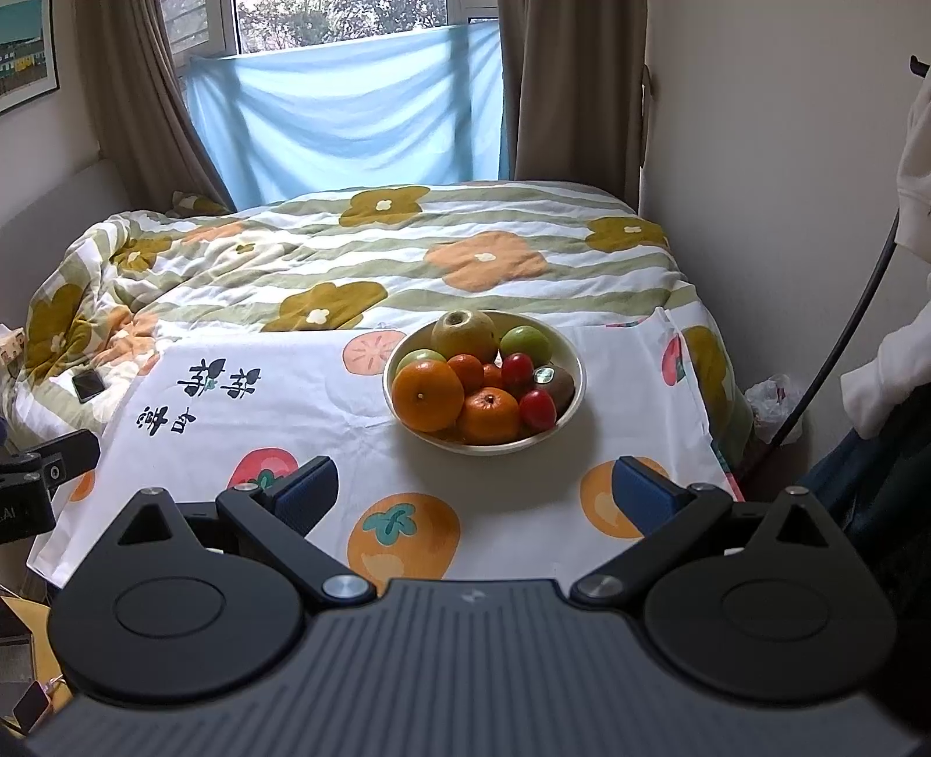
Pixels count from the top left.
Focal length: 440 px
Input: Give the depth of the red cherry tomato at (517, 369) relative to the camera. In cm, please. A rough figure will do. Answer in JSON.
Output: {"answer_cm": 40}
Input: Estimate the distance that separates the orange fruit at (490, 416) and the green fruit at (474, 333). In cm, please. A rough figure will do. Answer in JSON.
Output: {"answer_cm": 10}
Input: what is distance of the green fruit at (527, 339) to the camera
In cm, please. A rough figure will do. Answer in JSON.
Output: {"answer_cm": 44}
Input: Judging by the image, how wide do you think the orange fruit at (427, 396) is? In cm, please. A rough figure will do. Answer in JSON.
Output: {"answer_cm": 6}
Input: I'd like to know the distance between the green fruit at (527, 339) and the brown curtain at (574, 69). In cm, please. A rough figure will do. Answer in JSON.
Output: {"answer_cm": 130}
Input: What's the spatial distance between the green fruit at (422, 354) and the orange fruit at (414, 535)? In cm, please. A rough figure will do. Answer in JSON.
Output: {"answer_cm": 17}
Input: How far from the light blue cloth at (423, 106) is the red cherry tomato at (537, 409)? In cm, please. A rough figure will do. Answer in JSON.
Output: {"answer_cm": 153}
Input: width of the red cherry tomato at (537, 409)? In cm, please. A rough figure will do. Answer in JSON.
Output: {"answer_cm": 3}
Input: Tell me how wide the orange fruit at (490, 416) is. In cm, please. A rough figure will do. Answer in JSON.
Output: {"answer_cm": 5}
